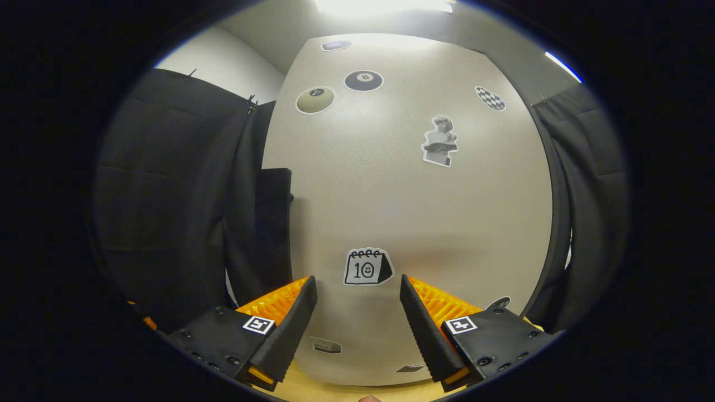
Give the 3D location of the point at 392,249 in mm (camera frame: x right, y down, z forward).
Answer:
(33, 49, 166)

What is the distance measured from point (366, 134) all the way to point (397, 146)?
0.04 meters

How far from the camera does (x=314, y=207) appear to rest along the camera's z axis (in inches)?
6.82

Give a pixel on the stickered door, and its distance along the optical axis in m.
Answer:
[402, 195], 0.169 m

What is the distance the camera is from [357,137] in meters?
0.18

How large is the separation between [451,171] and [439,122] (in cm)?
7.0

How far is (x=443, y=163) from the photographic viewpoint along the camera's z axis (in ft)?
0.56

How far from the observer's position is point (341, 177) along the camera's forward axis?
17.4cm

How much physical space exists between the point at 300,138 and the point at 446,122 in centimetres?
17.2

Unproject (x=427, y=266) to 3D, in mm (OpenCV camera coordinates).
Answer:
(70, 70, 162)

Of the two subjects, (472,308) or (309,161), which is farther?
(309,161)

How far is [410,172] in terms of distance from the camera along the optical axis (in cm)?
17.1

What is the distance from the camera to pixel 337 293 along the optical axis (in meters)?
0.17

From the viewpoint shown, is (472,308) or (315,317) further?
(315,317)

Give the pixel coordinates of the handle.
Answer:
(272, 223)

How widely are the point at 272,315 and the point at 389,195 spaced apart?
0.15m

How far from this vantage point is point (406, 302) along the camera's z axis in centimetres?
11.6

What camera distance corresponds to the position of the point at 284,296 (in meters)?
0.10
